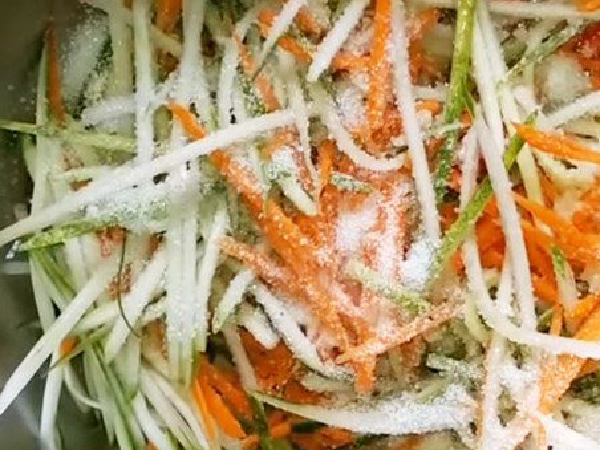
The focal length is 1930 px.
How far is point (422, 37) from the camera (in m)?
0.46
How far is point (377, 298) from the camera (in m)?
0.45
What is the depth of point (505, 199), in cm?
44.5
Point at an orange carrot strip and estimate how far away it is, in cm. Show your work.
Pixel: (275, 230)
Edge pixels: (174, 102), (347, 341)
Apparent span = √((347 - 174)² + (341 - 102)²) = 295 px
Physical span ≈ 6.8 cm
Depth = focal length · physical span / apparent span = 1930 · 6.8 / 295 = 44.5 cm
